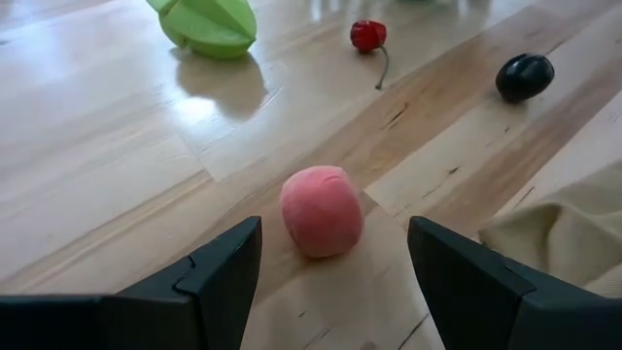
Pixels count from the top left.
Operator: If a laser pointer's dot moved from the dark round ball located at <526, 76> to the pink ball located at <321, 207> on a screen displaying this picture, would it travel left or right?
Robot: Left.
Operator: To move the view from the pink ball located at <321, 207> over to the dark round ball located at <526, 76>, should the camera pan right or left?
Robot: Right.
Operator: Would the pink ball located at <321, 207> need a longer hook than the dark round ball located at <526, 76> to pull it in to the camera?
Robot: No.
